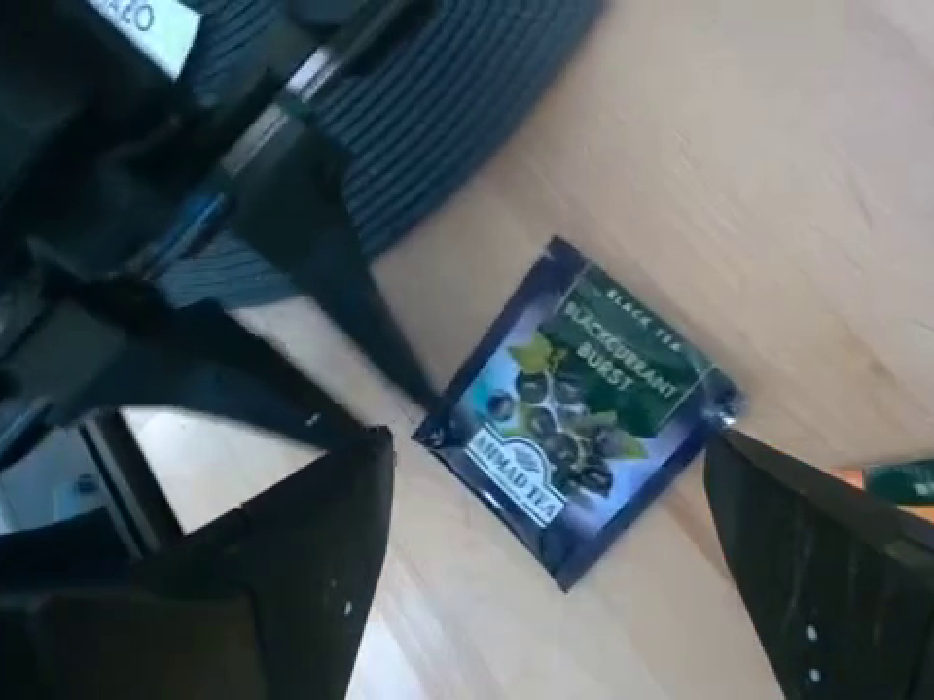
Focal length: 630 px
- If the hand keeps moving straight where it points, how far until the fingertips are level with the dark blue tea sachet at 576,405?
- About 4.8 centimetres
